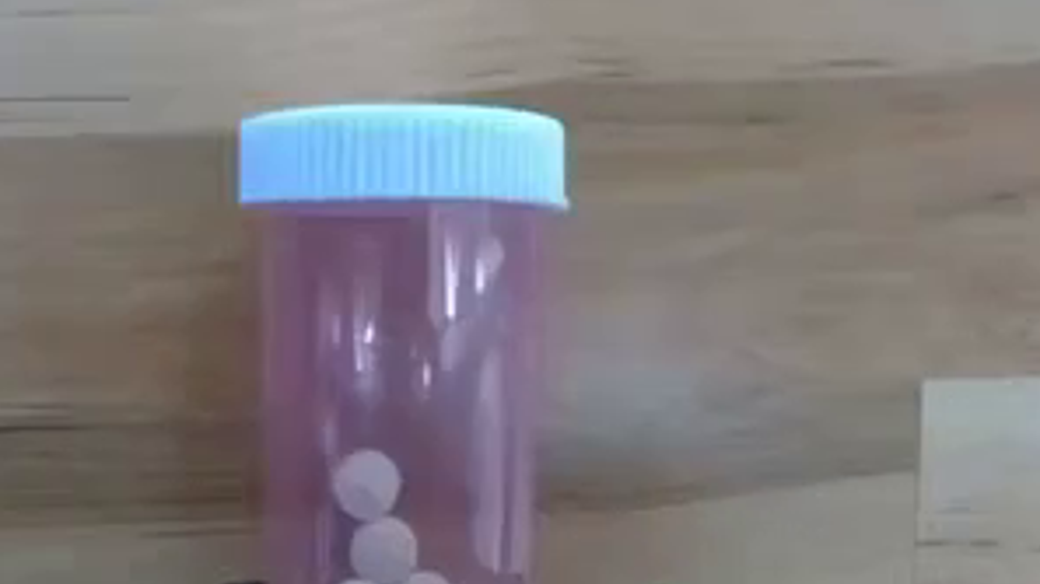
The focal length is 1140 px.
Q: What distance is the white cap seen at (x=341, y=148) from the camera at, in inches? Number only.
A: 3.6
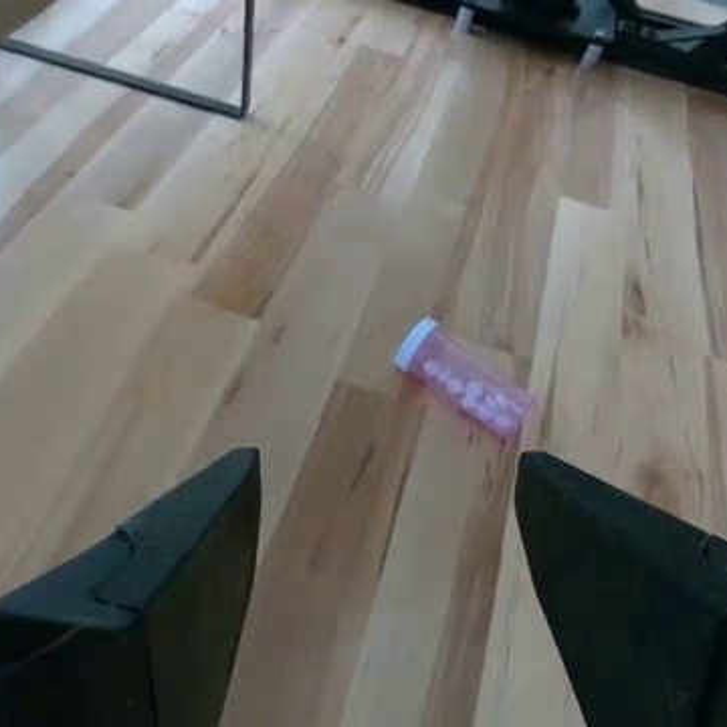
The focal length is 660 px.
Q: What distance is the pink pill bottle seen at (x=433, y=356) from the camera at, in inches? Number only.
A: 11.7
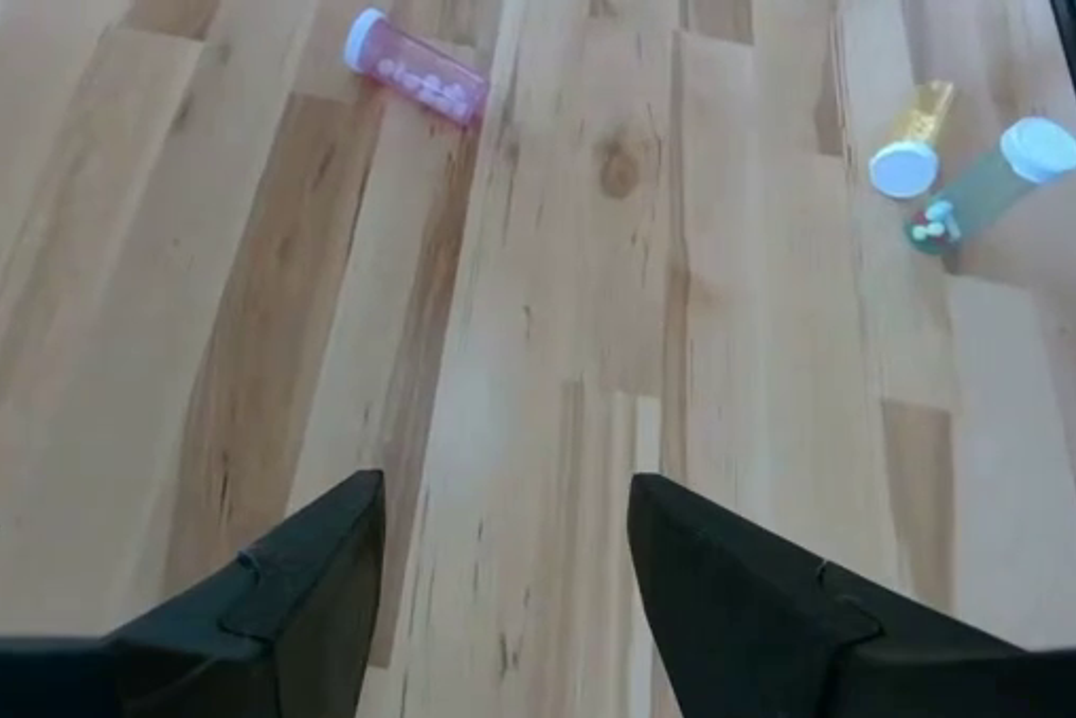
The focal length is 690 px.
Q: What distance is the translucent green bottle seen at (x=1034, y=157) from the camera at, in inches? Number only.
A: 10.4
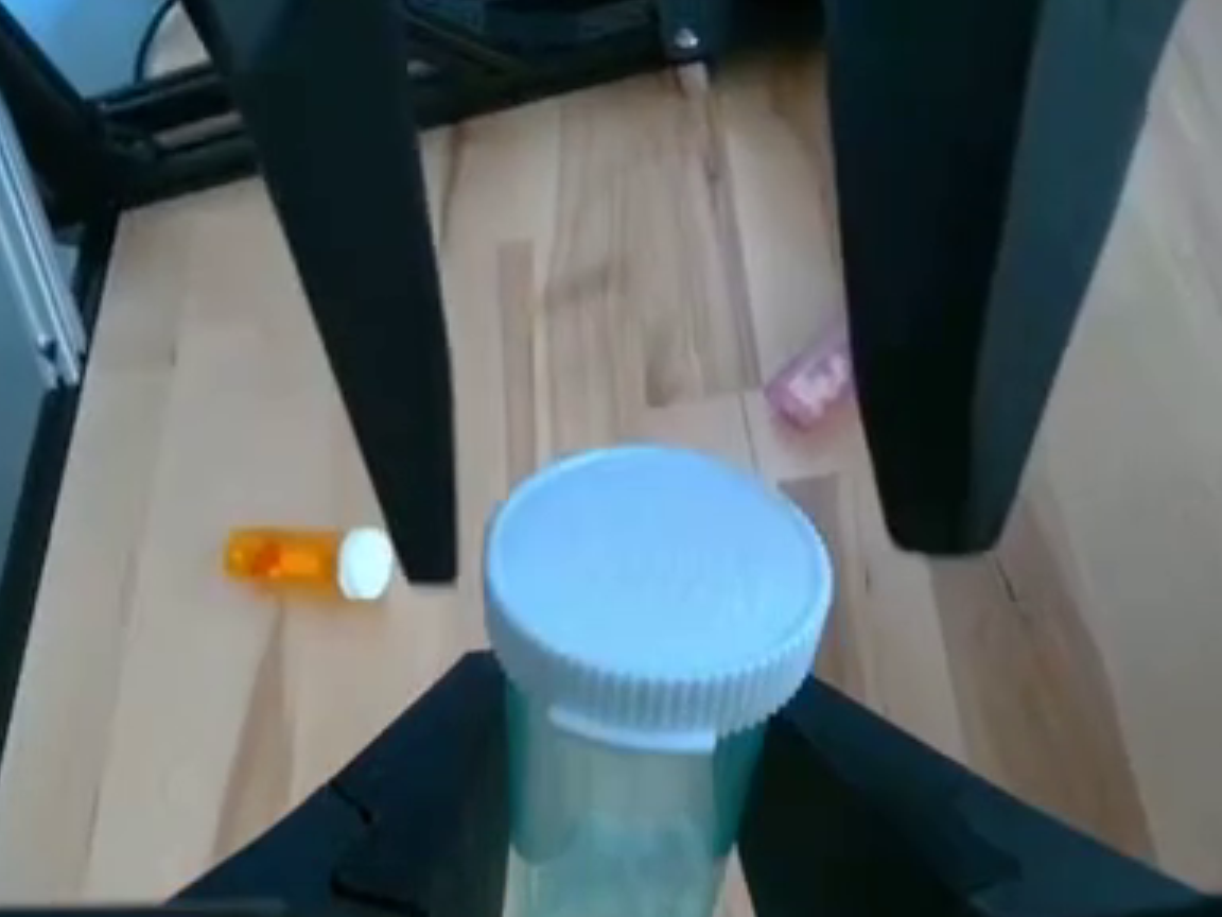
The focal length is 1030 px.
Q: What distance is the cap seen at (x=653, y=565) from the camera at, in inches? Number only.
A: 3.3
